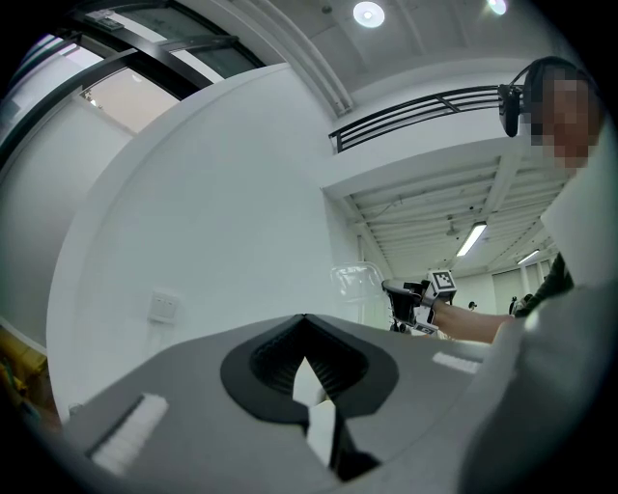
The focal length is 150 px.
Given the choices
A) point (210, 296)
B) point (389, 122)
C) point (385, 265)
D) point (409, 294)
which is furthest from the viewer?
point (385, 265)

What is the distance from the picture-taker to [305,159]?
1.233m

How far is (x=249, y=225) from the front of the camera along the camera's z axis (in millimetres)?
670

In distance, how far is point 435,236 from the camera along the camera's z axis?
2.392 meters

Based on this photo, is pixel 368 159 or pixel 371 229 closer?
pixel 368 159

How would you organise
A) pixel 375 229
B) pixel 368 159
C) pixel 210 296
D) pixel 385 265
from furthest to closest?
pixel 385 265
pixel 375 229
pixel 368 159
pixel 210 296

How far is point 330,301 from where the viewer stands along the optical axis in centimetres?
118.3

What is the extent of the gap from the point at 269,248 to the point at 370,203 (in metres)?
1.671

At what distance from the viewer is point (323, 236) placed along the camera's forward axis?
4.126 feet

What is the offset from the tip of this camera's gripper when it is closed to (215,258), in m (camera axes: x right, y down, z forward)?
(-0.369, -0.001, 0.406)

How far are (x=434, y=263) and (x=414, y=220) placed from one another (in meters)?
2.936

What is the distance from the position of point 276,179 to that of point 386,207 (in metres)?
1.513

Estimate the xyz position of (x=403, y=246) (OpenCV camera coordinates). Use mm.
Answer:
(2141, 37, 2946)

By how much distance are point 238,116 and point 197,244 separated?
2.666 feet

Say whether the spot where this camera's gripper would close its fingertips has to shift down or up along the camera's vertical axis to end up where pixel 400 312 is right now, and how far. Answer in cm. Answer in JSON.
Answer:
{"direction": "down", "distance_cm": 12.8}

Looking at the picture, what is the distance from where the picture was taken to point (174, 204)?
404 mm

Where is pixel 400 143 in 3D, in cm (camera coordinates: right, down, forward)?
(82.4, -91.2, 101.8)

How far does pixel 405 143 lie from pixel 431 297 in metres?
1.363

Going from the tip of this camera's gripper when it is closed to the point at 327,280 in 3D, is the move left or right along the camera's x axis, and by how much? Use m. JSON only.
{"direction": "right", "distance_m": 0.157}

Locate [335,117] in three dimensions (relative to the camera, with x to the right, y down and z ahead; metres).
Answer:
(0.604, -2.815, 2.569)

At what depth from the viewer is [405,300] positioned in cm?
33.0

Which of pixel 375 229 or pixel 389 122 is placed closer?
pixel 389 122

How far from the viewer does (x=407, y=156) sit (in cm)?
93.4

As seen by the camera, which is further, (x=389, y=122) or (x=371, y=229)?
(x=371, y=229)

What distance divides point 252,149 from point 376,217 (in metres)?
1.974

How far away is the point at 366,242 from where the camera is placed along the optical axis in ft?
8.149

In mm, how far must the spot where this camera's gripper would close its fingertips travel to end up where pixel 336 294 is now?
1264
